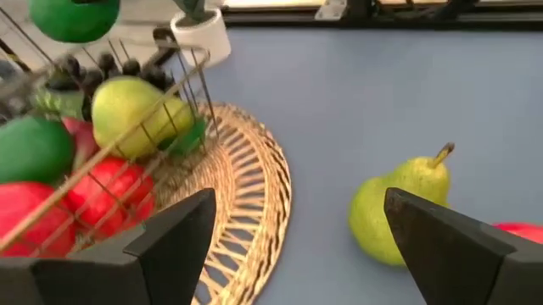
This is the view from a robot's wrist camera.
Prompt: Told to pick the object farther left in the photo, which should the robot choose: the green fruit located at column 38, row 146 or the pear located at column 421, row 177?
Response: the green fruit

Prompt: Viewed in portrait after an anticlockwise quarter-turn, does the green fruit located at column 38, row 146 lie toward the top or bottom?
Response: bottom

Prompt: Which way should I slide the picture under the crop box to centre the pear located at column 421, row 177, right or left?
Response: left

